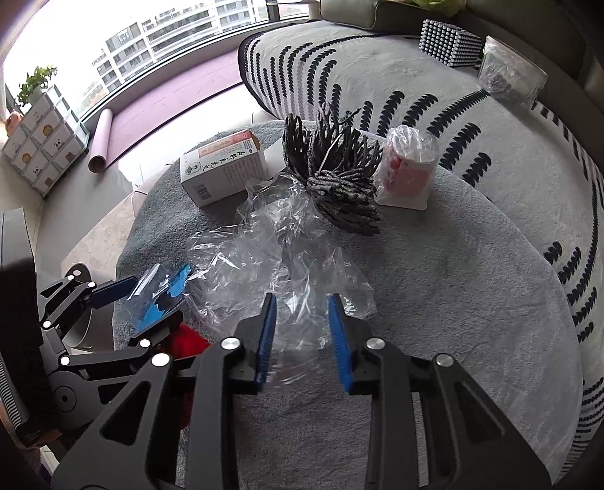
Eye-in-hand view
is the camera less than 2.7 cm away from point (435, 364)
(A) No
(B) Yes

A

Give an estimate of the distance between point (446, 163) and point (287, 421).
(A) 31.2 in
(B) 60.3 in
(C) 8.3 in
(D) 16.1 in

D

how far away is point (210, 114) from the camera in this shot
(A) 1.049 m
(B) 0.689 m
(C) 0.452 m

A

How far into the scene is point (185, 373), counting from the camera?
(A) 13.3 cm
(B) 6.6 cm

B

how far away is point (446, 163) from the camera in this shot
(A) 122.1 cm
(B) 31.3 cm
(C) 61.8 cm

B

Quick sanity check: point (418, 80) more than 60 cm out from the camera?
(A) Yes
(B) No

B

